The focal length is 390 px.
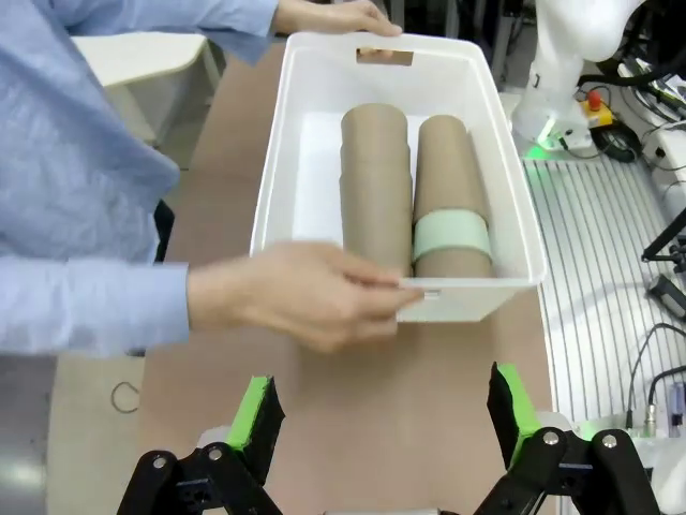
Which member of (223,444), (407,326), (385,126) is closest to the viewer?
(223,444)

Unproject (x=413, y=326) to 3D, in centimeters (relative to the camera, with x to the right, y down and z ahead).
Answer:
(9.7, 8.7, 53.6)

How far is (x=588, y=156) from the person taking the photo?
0.829 m

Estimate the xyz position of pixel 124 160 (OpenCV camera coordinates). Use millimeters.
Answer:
(-337, -160, 517)

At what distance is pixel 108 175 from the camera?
499 millimetres

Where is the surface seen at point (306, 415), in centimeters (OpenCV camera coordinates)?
(-5.1, 20.2, 49.1)

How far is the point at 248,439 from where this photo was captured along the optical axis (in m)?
0.100

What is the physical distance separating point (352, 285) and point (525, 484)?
23.0cm

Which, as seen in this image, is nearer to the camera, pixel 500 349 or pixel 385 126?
pixel 385 126

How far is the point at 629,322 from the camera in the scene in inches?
25.05

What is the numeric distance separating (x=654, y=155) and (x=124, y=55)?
1640mm

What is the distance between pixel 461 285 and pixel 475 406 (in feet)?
0.809

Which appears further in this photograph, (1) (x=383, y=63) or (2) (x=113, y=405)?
(2) (x=113, y=405)

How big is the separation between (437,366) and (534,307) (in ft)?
0.576

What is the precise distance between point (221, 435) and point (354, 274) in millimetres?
215

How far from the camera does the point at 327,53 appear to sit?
45.3 cm

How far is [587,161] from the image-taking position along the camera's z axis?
829mm

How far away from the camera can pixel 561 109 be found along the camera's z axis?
29.51 inches

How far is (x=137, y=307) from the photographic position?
275mm

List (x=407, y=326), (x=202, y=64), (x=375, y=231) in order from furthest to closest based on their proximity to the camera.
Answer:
(x=202, y=64) > (x=407, y=326) > (x=375, y=231)

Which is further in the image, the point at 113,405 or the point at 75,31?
the point at 113,405

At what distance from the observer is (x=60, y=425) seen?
135.4 cm

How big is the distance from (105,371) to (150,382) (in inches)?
49.75
